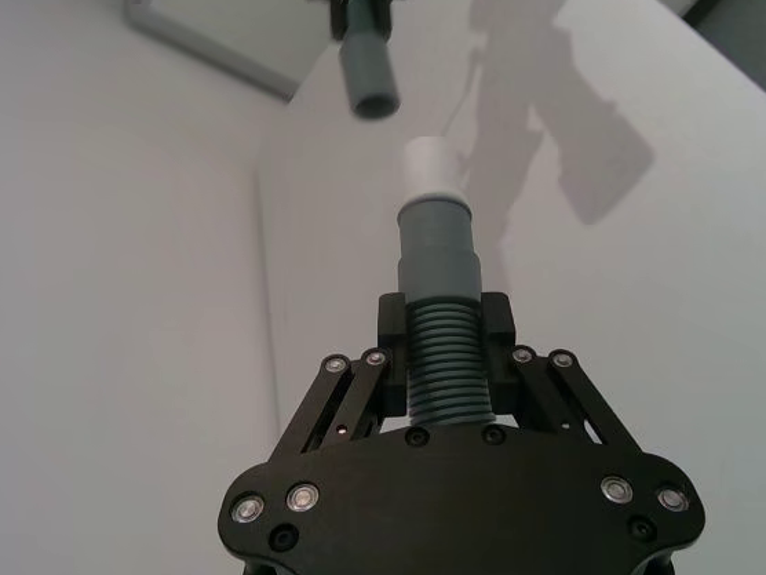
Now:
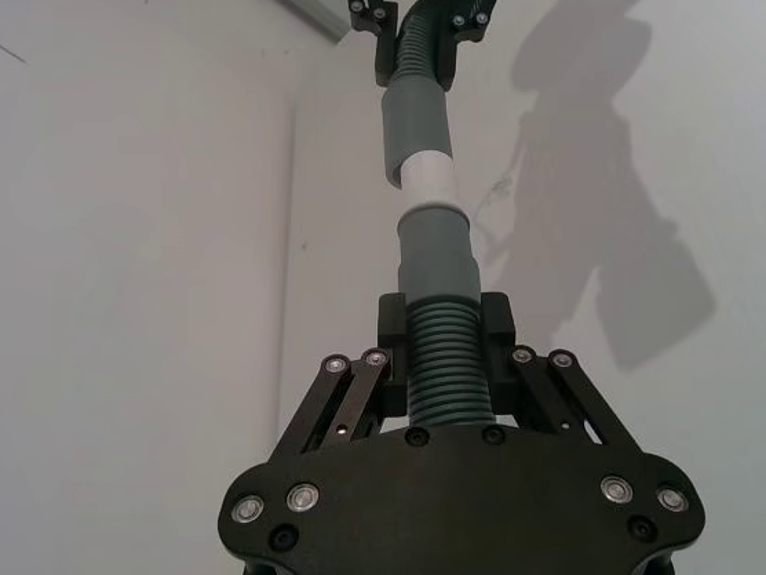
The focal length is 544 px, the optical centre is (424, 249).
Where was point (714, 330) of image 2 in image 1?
[668, 350]
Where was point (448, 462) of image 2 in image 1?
on the gripper
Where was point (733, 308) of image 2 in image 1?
[681, 325]
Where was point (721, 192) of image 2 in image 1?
[648, 212]
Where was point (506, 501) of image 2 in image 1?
on the gripper
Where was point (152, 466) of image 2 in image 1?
out of view
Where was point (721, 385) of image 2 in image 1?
[685, 405]
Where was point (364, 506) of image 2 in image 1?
on the gripper
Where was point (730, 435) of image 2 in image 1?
[703, 453]
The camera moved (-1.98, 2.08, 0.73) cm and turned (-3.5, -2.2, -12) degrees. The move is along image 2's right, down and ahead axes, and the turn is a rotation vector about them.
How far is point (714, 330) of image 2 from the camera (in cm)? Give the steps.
Same point in image 1: (668, 350)
Lens distortion: small
With the camera's turn undone = (668, 350) rotated by (3.5, 2.2, 12) degrees = (667, 368)
Shift in x = 667 - 714 = -47 px
Pixels from centre = 667 - 424 = 243 px
Depth = (focal length × move right - pixels from centre × move ahead) / shift = (544 × (-1.98) - 243 × 0.73) / (-47) = (-1077.12 - 177.39) / (-47) = -1254.51 / (-47) = 26.7 cm
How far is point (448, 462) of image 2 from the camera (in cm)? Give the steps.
Same point in image 1: it moves with the camera, so can't triangulate
Depth by eye ≈ 11.7 cm
